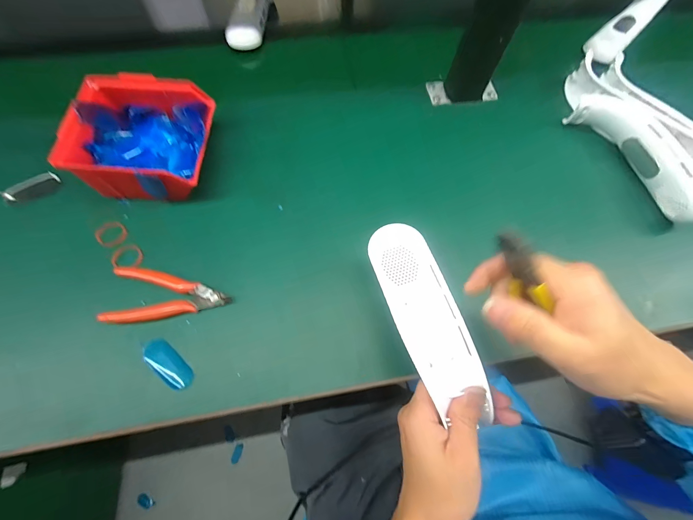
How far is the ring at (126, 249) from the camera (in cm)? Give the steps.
Edges: (111, 256), (144, 256)
Actual size across the line of sight ≈ 3.5 cm
Apparent size = 144 - 111 = 33 px
Focal length ≈ 300 px
Distance = focal length * actual size / apparent size = 300 * 3.5 / 33 = 31.8 cm
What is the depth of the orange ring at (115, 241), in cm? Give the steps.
Edges: (94, 234), (128, 234)
Actual size across the line of sight ≈ 3.8 cm
Apparent size = 128 - 94 = 34 px
Distance = focal length * actual size / apparent size = 300 * 3.8 / 34 = 33.5 cm
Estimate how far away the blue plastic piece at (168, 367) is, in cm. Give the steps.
Edges: (148, 343), (188, 386)
Actual size across the line of sight ≈ 5.9 cm
Apparent size = sqrt((188 - 148)^2 + (386 - 343)^2) = 59 px
Distance = focal length * actual size / apparent size = 300 * 5.9 / 59 = 30.0 cm
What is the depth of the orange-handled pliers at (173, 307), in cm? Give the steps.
Edges: (96, 318), (231, 299)
Actual size across the line of sight ≈ 13.8 cm
Apparent size = sqrt((231 - 96)^2 + (318 - 299)^2) = 136 px
Distance = focal length * actual size / apparent size = 300 * 13.8 / 136 = 30.4 cm
